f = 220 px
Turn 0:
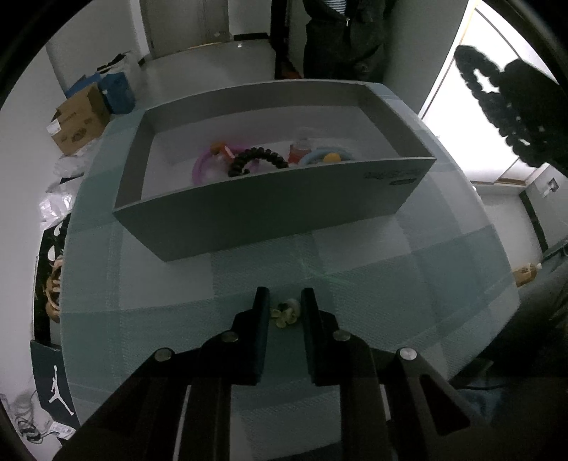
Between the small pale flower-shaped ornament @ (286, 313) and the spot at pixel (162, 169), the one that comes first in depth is the small pale flower-shaped ornament @ (286, 313).
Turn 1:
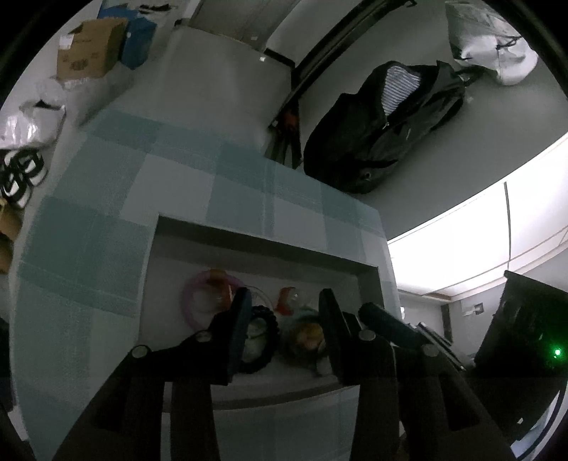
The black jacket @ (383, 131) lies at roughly three hundred eighty-four millimetres from the camera.
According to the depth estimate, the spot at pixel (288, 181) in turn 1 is two hundred sixty-three millimetres from the camera.
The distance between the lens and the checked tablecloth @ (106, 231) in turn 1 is one hundred twenty-five millimetres.
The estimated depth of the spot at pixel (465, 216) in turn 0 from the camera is one hundred sixty-three millimetres.
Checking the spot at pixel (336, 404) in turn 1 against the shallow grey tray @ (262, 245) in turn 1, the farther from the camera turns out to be the spot at pixel (336, 404) in turn 1.
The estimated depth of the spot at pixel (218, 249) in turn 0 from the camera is one hundred thirty-seven millimetres.
